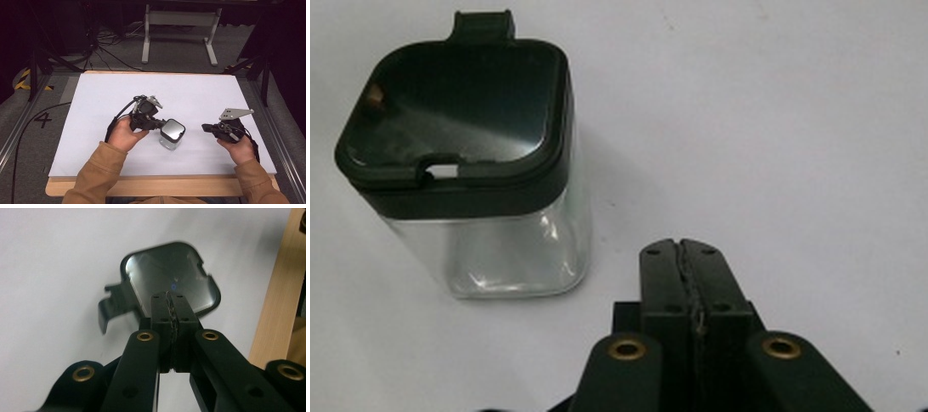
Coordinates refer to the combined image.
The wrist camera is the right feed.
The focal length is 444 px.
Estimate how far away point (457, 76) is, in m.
0.160
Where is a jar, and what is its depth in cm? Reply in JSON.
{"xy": [503, 249], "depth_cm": 17.4}
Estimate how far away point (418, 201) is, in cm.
14.2
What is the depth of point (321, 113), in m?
0.276
